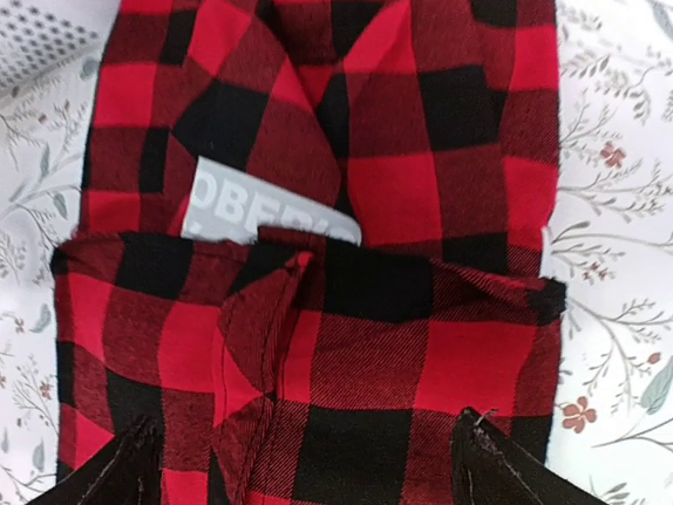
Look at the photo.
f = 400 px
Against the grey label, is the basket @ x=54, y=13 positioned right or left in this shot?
Left
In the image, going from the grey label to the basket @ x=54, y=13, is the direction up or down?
Up
